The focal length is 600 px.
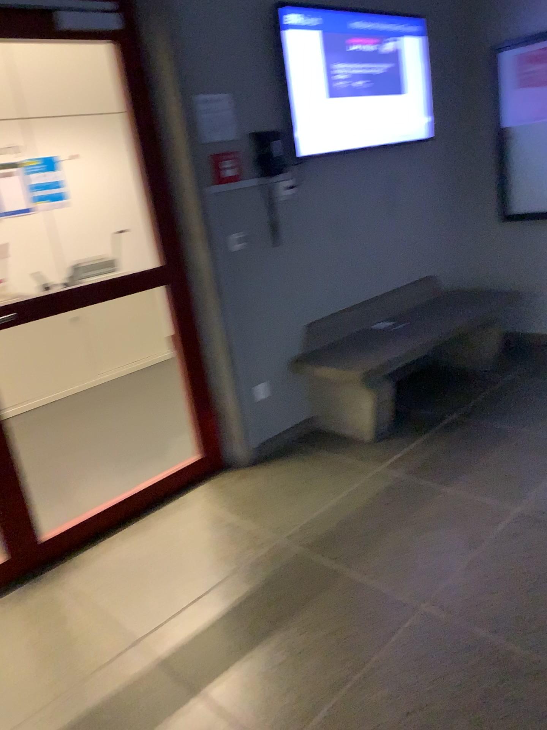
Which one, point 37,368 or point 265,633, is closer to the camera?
point 265,633

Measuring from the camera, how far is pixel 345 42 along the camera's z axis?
3.23m

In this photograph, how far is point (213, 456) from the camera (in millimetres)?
3150

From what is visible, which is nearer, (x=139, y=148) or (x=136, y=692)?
(x=136, y=692)

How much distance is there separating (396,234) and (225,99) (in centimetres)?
160

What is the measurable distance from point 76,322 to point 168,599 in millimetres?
3141

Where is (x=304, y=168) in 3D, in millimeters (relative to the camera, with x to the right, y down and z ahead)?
(179, -1033, 3312)

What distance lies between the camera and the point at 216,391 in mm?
3088

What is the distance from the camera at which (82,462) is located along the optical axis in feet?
11.6

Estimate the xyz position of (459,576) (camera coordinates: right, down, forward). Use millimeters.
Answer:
(652, 765, 2113)

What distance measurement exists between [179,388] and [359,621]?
1.47 m

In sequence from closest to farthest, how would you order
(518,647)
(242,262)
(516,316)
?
(518,647) → (242,262) → (516,316)

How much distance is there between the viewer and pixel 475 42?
4012 millimetres

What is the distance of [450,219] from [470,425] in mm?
1740

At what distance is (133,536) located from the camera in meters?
2.68

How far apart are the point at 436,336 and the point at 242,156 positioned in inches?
56.5

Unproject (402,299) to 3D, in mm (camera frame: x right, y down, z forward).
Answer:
(844, -375, 3941)

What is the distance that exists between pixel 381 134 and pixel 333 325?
1.16 meters

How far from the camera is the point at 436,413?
11.2ft

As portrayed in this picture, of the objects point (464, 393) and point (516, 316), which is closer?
point (464, 393)

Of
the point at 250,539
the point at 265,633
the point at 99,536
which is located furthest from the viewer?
the point at 99,536

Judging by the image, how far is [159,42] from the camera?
2.61 metres

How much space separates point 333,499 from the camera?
2732 mm
